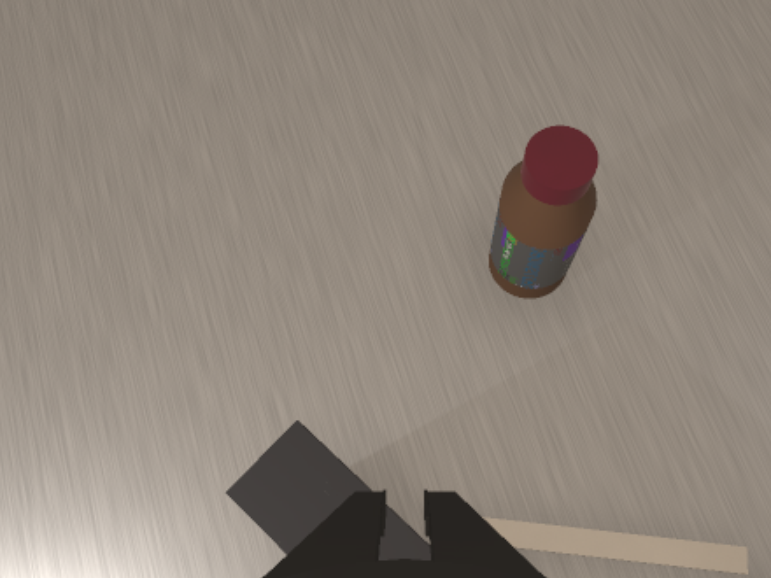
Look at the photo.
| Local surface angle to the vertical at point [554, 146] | 90° |
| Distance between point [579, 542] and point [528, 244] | 143 millimeters |
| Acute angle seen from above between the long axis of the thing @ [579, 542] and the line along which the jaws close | 6° |
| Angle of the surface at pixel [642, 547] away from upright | 90° |
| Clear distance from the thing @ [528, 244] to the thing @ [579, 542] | 116 millimeters |
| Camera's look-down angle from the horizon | 68° |
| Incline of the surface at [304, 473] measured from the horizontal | 0° |
